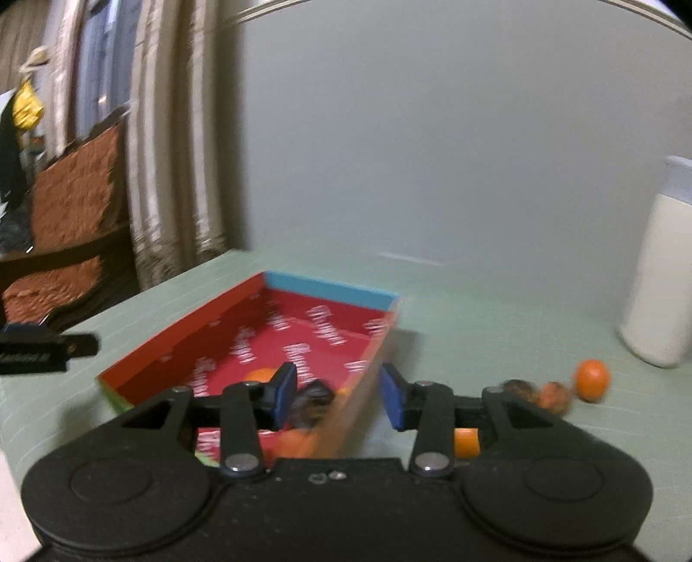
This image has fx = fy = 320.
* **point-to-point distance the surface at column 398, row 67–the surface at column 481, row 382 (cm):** 46.5
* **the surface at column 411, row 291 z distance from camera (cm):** 46.7
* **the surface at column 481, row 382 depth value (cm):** 27.9
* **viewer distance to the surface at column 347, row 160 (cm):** 51.8
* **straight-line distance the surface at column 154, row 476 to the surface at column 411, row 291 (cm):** 44.6
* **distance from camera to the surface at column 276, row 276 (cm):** 37.1
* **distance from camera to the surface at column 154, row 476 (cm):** 4.6
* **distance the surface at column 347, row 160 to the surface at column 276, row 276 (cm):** 26.9
